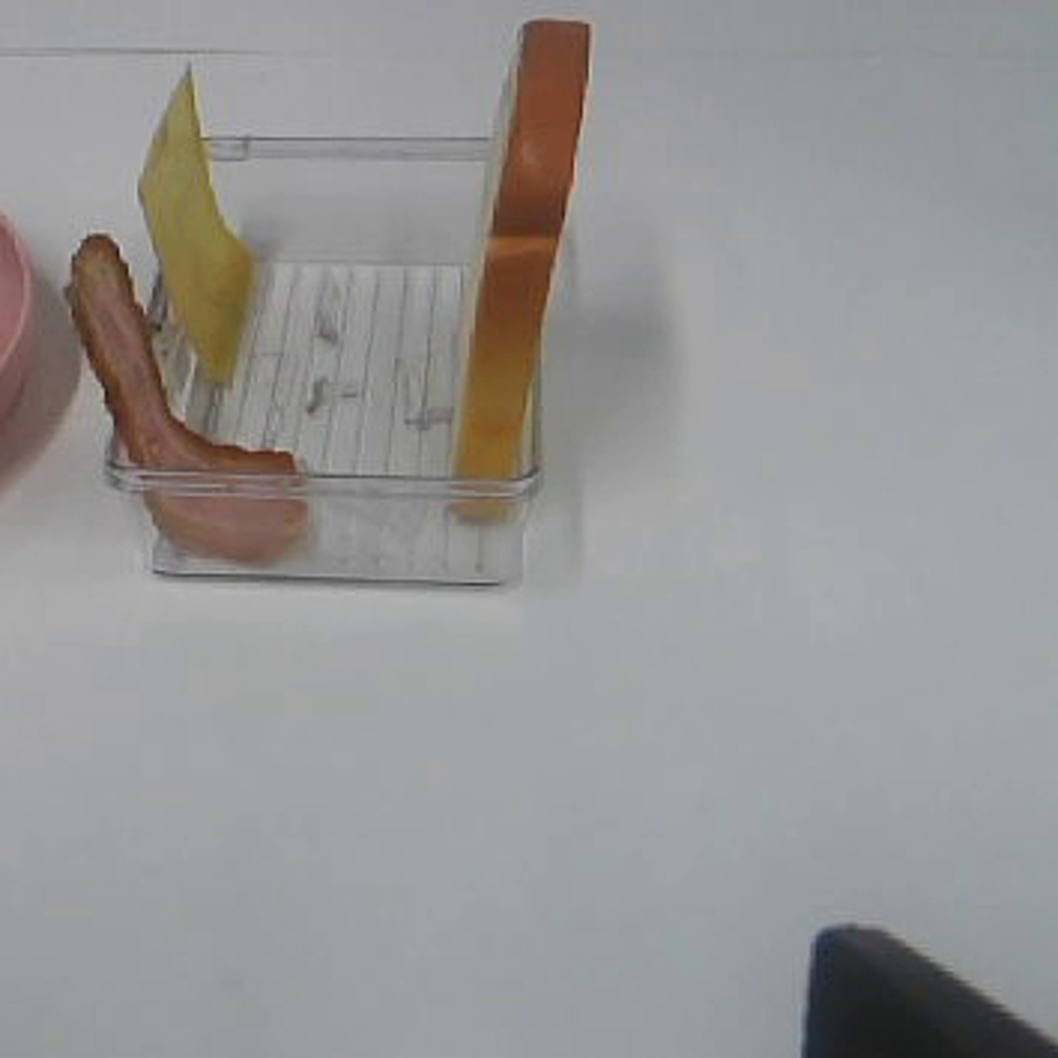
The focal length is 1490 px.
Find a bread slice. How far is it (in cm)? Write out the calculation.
Pixel: (542, 106)
Opposite edges: (484, 243), (555, 255)
Size in the image = √((555 − 484)² + (255 − 243)²) = 72 px
Actual size ≈ 2.0 cm
Distance from the camera = focal length × actual size ÷ size in the image = 1490 × 2.0 ÷ 72 = 41.4 cm
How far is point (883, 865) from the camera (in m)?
0.403
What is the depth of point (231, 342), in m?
0.554
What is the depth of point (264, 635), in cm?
46.7
